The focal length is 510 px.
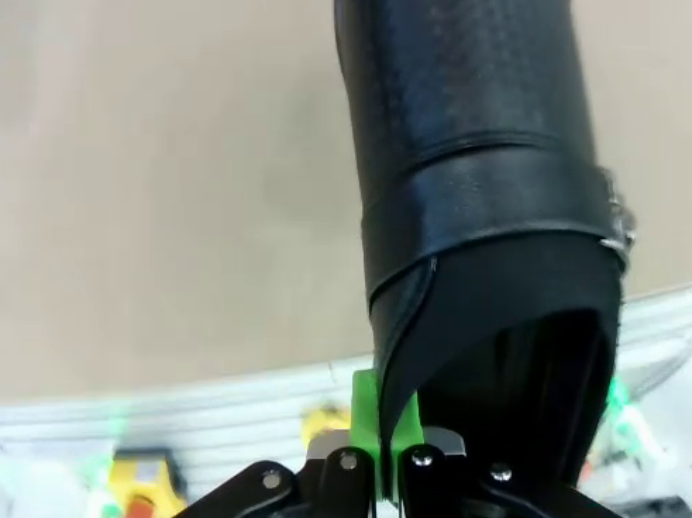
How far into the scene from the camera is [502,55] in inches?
4.21

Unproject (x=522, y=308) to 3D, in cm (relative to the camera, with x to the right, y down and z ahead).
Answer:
(3.5, 1.0, 9.8)

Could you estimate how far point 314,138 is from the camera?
0.279 m

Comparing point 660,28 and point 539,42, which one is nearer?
point 539,42

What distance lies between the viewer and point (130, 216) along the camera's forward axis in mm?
292

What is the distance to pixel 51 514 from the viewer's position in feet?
1.636

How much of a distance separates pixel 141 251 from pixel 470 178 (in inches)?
9.89

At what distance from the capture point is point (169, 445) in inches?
21.92

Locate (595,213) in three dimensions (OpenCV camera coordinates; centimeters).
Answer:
(5.3, -1.0, 10.0)

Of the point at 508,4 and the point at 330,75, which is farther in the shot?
the point at 330,75

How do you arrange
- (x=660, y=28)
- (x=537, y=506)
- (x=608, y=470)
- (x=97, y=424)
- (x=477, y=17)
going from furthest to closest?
(x=608, y=470) → (x=97, y=424) → (x=660, y=28) → (x=477, y=17) → (x=537, y=506)

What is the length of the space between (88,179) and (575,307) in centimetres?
27.9

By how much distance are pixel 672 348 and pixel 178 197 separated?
0.574 metres

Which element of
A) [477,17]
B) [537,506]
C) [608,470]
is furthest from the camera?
[608,470]

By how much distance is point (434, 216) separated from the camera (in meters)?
0.104

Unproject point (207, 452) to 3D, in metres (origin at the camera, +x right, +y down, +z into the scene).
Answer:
(-0.165, 0.228, 0.563)

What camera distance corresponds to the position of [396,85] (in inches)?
4.54

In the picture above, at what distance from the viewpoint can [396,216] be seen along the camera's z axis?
0.112 m

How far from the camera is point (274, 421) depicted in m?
0.546

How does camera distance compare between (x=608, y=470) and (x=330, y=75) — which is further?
(x=608, y=470)

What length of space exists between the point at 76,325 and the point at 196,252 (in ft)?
0.364

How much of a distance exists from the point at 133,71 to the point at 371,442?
0.783 feet

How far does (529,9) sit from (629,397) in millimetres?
577
